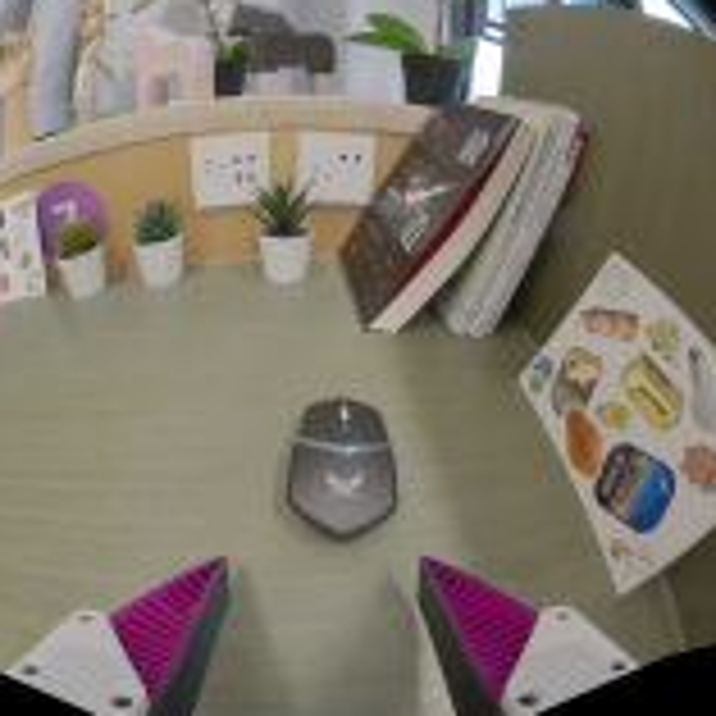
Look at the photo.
At which pixel can you see a sticker sheet, and how far away, in cm? If something is missing from the image, reply "not visible".
Answer: <649, 417>, 21.6 centimeters
What's the depth of the pale green desk located at <125, 449> in this frame? If something is missing from the image, reply "not visible".
Answer: 24.0 centimeters.
So how far away from us is the grey computer mouse in this picture? If something is missing from the image, reply "not visible".
Answer: 21.9 centimeters.
How distant is the dark book located at <444, 212> from the surface at <198, 107>? If something is missing from the image, reply "not visible".
Answer: 29.3 centimeters.
